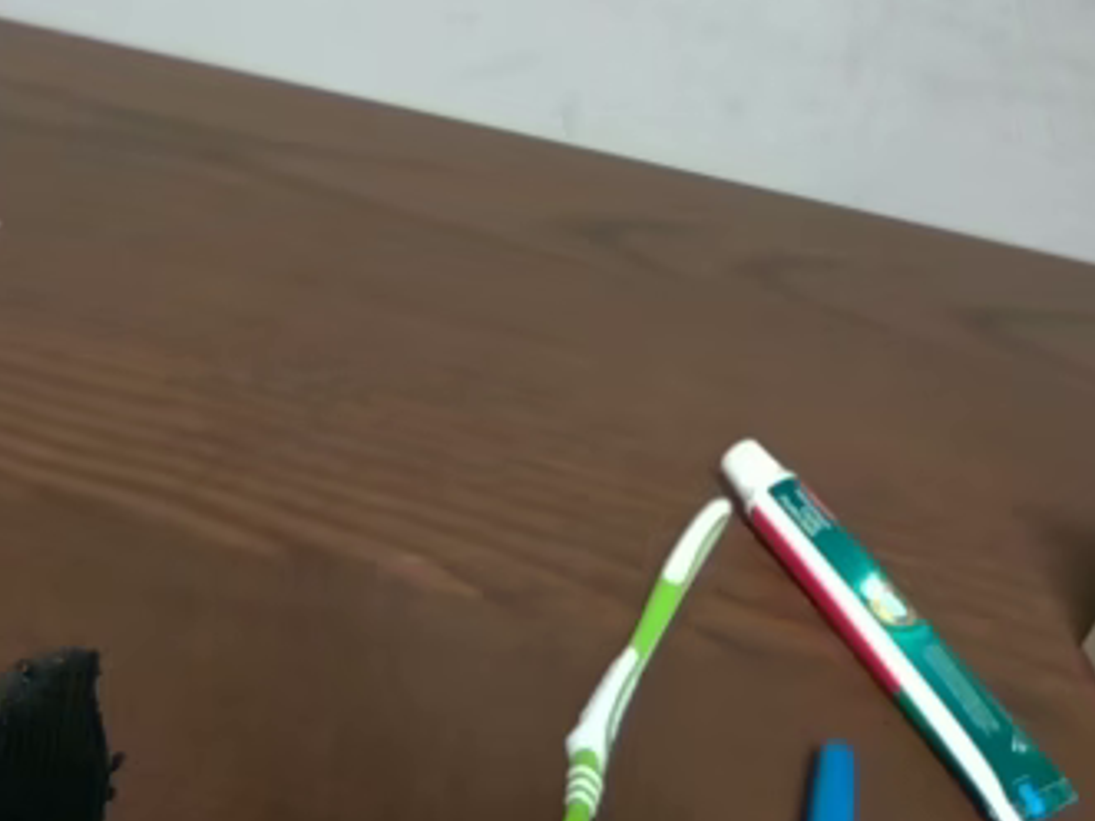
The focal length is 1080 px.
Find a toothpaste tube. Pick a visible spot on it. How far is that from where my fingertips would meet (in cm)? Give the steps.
Where the fingertips would meet: pixel (587, 698), depth ≈ 9.5 cm
Toothpaste tube: pixel (1020, 789), depth ≈ 29.0 cm
Ahead = object depth - fingertip depth = 29.0 - 9.5 = 19.5 cm
Right of the fingertips ≈ 11.6 cm
Down from the fingertips ≈ 9.4 cm
Distance = sqrt(ahead^2 + right^2 + down^2) = sqrt(19.5^2 + 11.6^2 + 9.4^2) = 24.6 cm
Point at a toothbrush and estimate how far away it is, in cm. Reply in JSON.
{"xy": [593, 739], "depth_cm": 27.7}
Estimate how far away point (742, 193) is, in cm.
61.1
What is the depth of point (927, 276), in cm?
56.5
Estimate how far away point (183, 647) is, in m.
0.287
